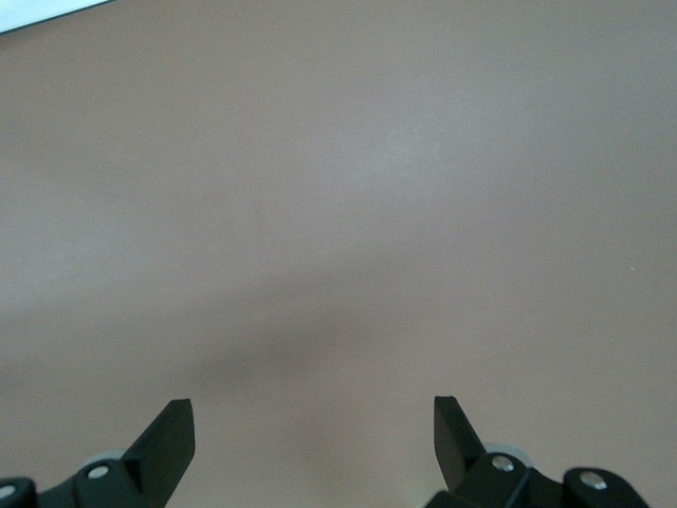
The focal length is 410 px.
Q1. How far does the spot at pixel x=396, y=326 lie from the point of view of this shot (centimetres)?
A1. 64.5 centimetres.

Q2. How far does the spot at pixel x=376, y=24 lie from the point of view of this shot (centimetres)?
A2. 58.8 centimetres.

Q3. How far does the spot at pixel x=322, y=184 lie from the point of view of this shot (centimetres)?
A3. 62.7 centimetres.

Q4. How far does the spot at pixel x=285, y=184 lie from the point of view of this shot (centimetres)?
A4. 62.8 centimetres.

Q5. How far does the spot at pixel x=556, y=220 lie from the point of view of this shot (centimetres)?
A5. 61.1 centimetres.

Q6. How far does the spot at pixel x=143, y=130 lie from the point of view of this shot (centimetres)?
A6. 62.3 centimetres.

